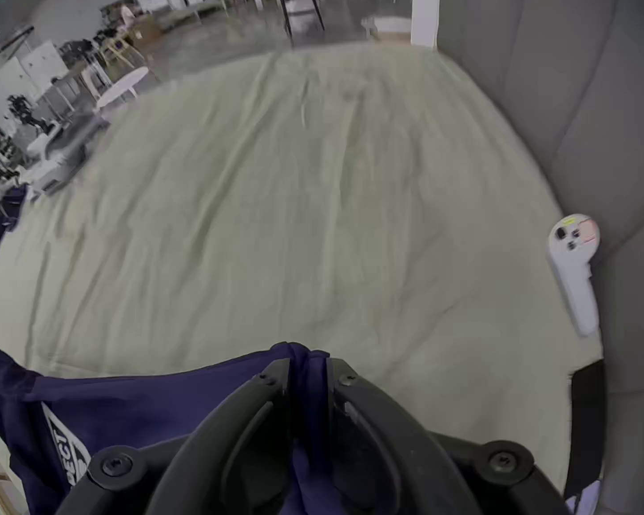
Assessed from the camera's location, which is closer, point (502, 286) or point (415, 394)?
point (415, 394)

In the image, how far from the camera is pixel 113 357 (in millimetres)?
215

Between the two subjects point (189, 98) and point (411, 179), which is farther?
point (189, 98)

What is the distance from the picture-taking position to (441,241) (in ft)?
0.784

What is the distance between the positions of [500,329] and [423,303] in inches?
3.30

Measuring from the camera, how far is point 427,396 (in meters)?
0.182

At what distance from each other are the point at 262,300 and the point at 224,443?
183 millimetres

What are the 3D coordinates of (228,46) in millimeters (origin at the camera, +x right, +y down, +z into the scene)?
(-1016, -2368, 2044)

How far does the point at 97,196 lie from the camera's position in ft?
1.113

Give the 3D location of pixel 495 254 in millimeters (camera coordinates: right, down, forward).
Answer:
(183, -2, 226)

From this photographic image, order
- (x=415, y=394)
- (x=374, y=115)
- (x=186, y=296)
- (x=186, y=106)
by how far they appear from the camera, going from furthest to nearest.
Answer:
(x=186, y=106)
(x=374, y=115)
(x=186, y=296)
(x=415, y=394)

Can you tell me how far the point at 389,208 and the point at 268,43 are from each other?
2695 millimetres

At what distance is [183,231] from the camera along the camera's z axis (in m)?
0.276

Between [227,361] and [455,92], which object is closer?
[227,361]

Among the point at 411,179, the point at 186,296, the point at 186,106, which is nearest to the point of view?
the point at 186,296

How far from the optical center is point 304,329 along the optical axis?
21.7 cm

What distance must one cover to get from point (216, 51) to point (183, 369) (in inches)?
125.81

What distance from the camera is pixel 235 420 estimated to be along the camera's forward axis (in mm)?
63

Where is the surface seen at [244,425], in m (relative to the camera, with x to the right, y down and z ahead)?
(-0.022, 0.050, 0.062)

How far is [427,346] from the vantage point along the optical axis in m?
0.200

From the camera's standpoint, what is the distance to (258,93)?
1.307 feet

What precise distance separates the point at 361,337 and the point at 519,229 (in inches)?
8.67

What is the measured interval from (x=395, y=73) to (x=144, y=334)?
58.7 centimetres
